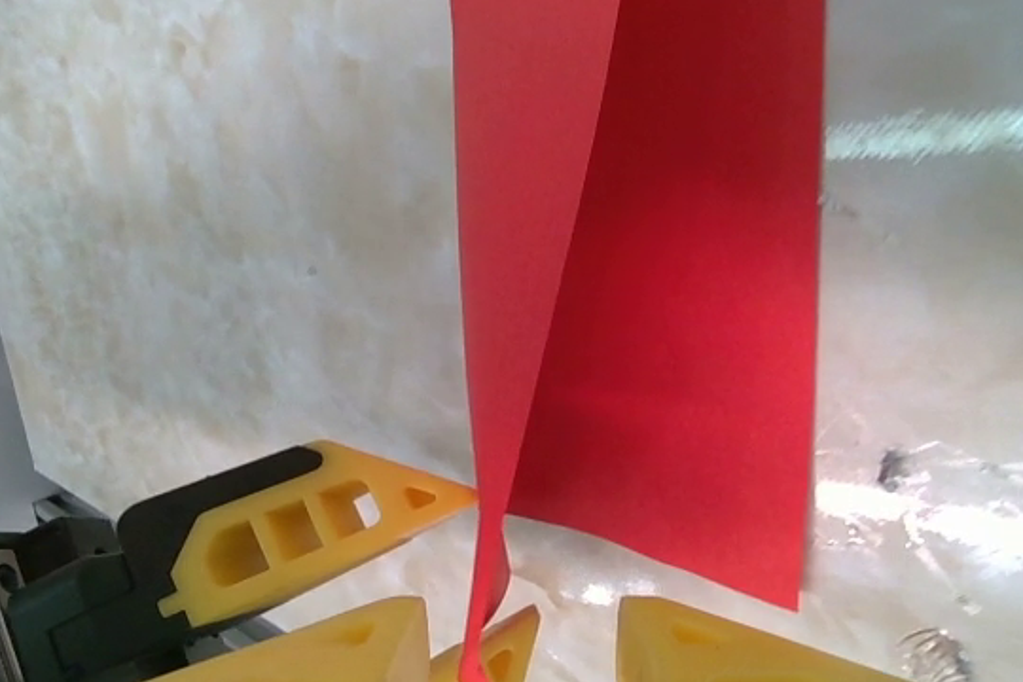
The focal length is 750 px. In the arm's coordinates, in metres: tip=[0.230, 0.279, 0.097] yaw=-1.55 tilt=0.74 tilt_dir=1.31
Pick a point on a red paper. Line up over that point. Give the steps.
Red paper: at (639, 23)
Going straight down, the gripper lands at: (795, 437)
Error right in the picture: about -0.040 m
Error up in the picture: about 0.084 m
Picture right, in the arm's axes = (cos(yaw), sin(yaw)) = (cos(-1.55), sin(-1.55)) = (0.021, -1.000)
Picture up, in the arm's axes = (-sin(yaw), cos(yaw)) = (1.000, 0.021)
Move = error right * picture right + error up * picture up = -0.040 * (0.021, -1.000) + 0.084 * (1.000, 0.021) = (0.083, 0.042) m
Goal = tip + move = (0.230, 0.279) + (0.083, 0.042) = (0.313, 0.321) m
Distance to move = sqrt(0.083^2 + 0.042^2) = 0.093 m
Lined up to begin with (within 0.02 m)? 0.093 >= 0.02, so no
